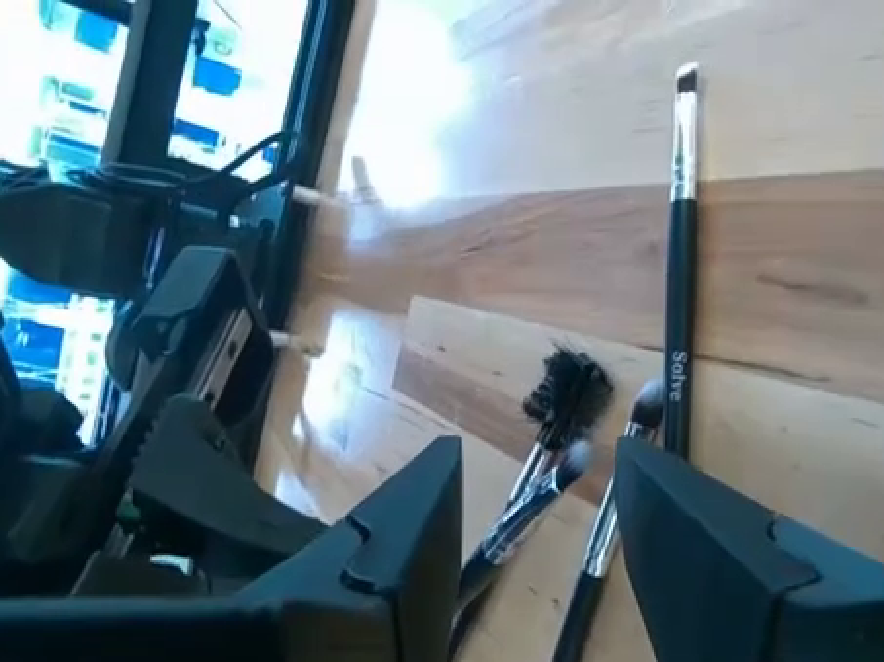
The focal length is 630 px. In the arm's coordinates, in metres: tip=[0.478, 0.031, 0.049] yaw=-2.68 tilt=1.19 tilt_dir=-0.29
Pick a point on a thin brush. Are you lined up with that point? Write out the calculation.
Thin brush: pixel (564, 403)
Where the gripper would land, going straight down: (749, 478)
Error right in the picture ≈ -0.054 m
Error up in the picture ≈ 0.027 m
Picture right, in the arm's axes = (cos(yaw), sin(yaw)) = (cos(-2.68), sin(-2.68)) = (-0.895, -0.445)
Picture up, in the arm's axes = (-sin(yaw), cos(yaw)) = (0.445, -0.895)
Move = error right × picture right + error up × picture up = -0.054 × (-0.895, -0.445) + 0.027 × (0.445, -0.895) = (0.060, 0.000) m
New position = tip + move = (0.478, 0.031) + (0.060, 0.000) = (0.538, 0.031) m
Distance to move = √(0.060² + 0.000²) = 0.060 m
Lined up (within 0.02 m)? 0.060 ≥ 0.02, so no
